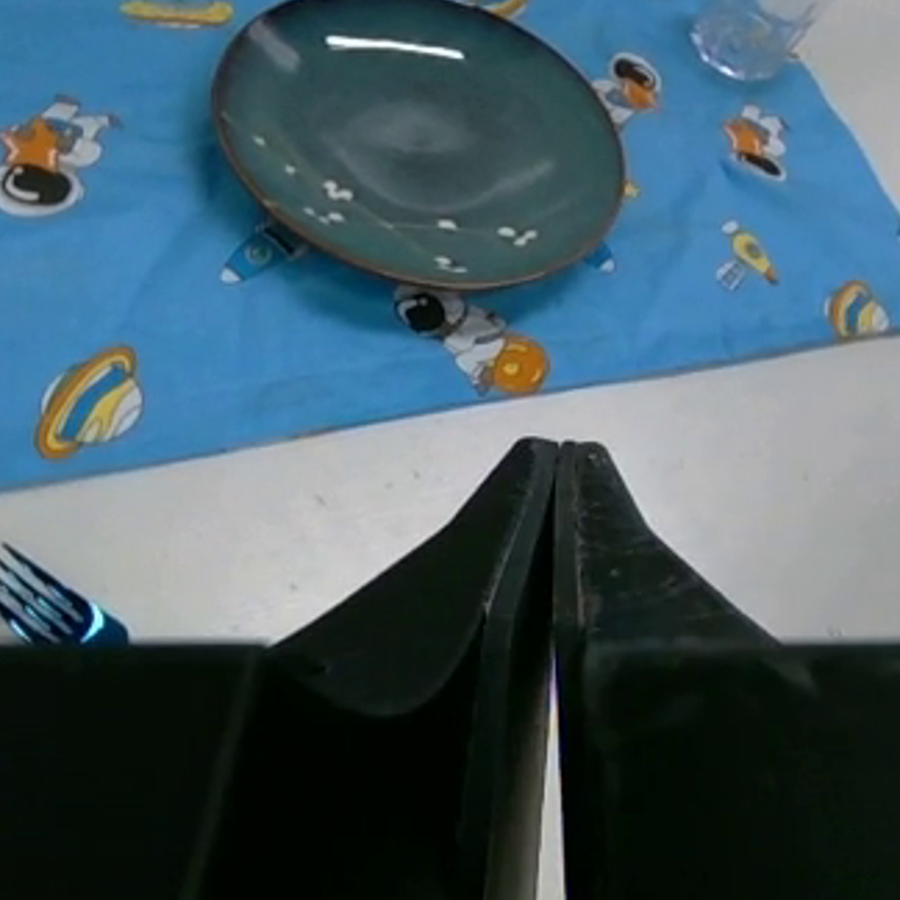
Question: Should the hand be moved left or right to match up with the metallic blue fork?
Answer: left

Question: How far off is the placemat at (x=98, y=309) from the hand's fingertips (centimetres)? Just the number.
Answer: 38.0

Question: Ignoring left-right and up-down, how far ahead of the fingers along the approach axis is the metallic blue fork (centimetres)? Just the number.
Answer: 8.7

